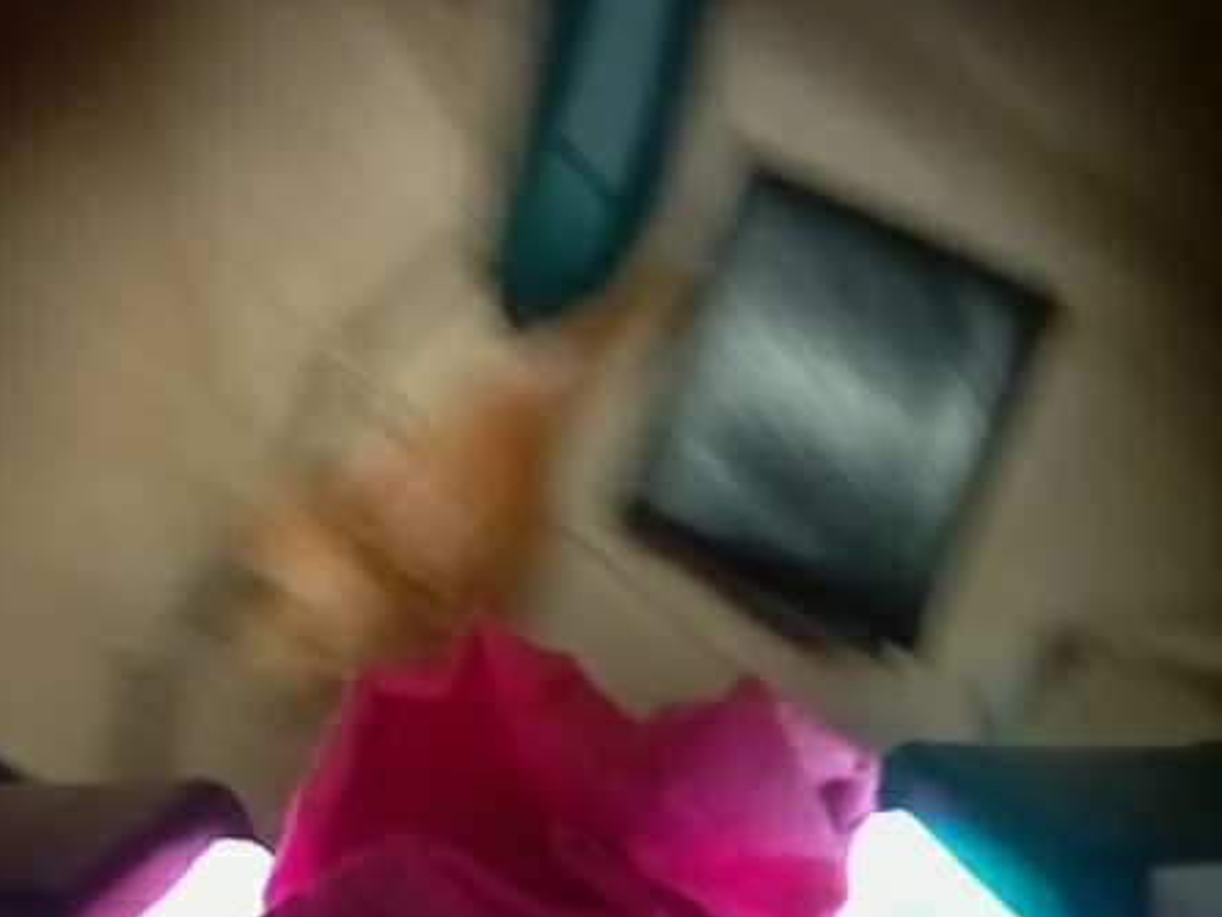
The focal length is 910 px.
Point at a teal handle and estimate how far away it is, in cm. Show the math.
Pixel: (598, 78)
Opposite edges: (538, 70), (681, 96)
Apparent span = sqrt((681 - 538)^2 + (96 - 70)^2) = 145 px
Actual span: about 1.9 cm
Distance from the camera = focal length * actual span / apparent span = 910 * 1.9 / 145 = 11.9 cm
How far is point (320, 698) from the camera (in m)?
0.136
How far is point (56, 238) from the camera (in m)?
0.137
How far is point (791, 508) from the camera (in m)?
0.109
